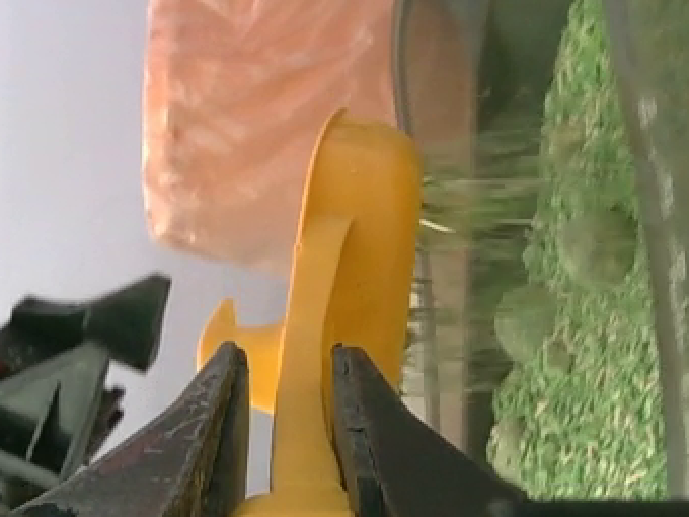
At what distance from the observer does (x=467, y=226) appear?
0.392 meters

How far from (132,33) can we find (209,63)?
1.411 feet

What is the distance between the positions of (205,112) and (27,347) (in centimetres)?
19.4

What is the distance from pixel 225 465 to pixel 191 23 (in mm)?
425

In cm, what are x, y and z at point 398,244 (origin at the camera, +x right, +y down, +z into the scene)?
(1.4, -0.4, 20.4)

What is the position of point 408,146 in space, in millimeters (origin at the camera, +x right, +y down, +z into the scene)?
(17, -30, 213)

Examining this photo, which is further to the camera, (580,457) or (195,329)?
(195,329)

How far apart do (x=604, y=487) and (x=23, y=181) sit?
2.479 feet

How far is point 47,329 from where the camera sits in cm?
52.6

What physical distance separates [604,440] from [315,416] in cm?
19.1

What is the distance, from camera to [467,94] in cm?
39.6

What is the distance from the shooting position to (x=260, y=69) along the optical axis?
498 mm

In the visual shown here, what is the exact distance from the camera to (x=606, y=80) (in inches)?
13.87

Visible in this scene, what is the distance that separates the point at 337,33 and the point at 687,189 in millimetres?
371

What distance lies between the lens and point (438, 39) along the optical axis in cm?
37.6

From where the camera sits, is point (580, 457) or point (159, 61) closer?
point (580, 457)

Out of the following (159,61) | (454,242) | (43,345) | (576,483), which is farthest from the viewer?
(43,345)

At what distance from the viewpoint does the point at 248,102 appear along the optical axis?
1.640 feet

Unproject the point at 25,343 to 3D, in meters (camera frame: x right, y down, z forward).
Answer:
(-0.210, 0.056, 0.516)

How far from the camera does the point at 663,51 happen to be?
0.167 m

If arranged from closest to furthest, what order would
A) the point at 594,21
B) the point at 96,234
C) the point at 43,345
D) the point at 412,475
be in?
1. the point at 412,475
2. the point at 594,21
3. the point at 43,345
4. the point at 96,234

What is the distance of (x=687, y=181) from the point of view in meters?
0.164

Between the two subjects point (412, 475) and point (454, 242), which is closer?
point (412, 475)
